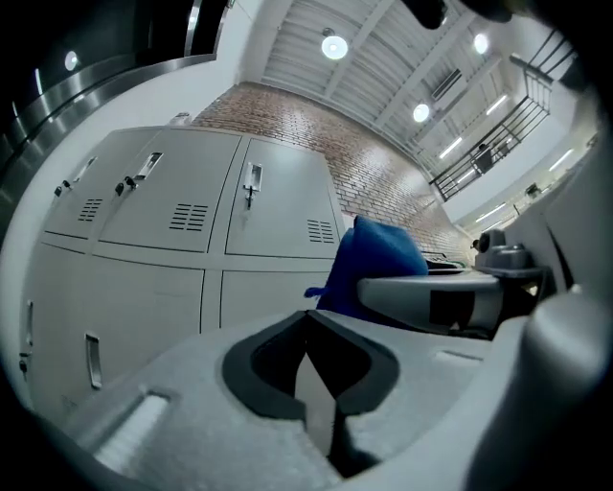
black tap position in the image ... Not in the image
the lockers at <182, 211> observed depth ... 0.2m
